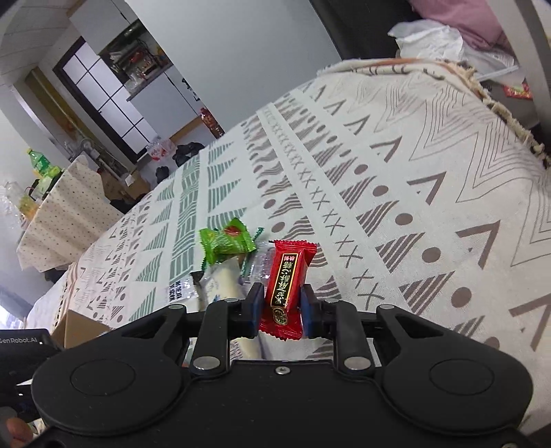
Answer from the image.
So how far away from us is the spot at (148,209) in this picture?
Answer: 57.2 centimetres or so.
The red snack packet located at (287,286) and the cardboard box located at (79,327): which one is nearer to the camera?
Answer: The red snack packet is the nearer one.
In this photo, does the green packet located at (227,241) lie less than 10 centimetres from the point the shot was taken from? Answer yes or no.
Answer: No
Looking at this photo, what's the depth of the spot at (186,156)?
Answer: Roughly 179.2 centimetres from the viewpoint.
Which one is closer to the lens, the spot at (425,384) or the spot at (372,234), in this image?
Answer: It looks like the spot at (425,384) is nearer.
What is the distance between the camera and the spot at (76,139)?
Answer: Estimated at 227.0 centimetres.
